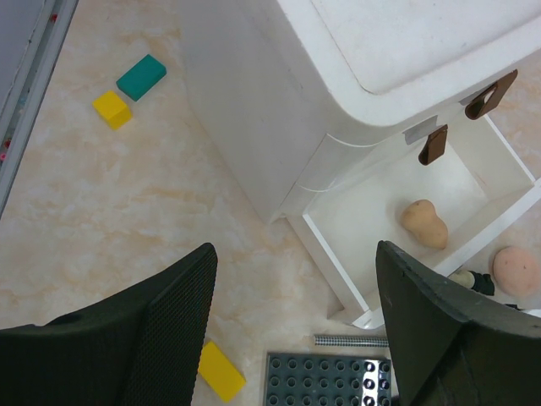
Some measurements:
<question>Because of the drawer at <480, 186>, which side of the frame is the risky lane, left or right?</question>
<answer>right</answer>
<question>If the yellow cube at <112, 107> gets towed away from the middle of the image, which side goes first, left or right?</question>
<answer>left</answer>
